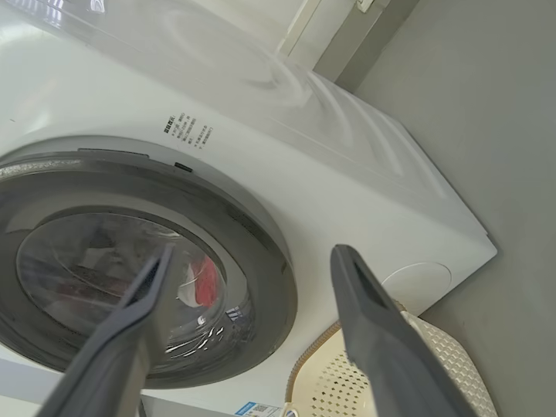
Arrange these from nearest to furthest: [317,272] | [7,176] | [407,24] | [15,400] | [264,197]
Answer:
[7,176] < [264,197] < [317,272] < [407,24] < [15,400]

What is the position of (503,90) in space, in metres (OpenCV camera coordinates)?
(0.402, -0.212, 0.722)

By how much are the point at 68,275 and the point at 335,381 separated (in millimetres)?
497

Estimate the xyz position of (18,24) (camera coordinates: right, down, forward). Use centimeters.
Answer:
(-24.3, -17.4, 33.4)

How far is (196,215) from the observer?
422 millimetres

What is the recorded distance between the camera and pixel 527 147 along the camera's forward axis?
0.63m

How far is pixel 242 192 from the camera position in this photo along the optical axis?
446mm

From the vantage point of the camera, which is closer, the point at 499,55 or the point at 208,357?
the point at 208,357

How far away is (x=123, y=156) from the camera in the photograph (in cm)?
38.2

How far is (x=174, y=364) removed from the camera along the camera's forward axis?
2.043ft

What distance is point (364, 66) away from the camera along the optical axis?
1.21 metres

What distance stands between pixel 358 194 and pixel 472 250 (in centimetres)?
20.5

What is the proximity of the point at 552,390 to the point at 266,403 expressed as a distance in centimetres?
50.6

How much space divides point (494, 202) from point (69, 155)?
2.050ft

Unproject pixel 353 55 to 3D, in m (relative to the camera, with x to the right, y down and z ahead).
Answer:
(0.221, -0.464, 1.189)

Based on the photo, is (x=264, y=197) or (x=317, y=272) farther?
(x=317, y=272)

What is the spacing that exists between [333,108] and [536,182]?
33.8 cm

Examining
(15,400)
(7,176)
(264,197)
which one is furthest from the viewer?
(15,400)

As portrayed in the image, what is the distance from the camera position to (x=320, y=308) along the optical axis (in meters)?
0.60

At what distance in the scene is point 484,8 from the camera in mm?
859

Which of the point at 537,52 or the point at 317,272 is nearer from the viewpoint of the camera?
the point at 317,272

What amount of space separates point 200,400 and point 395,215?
54.5 cm

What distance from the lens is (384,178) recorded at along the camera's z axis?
522mm
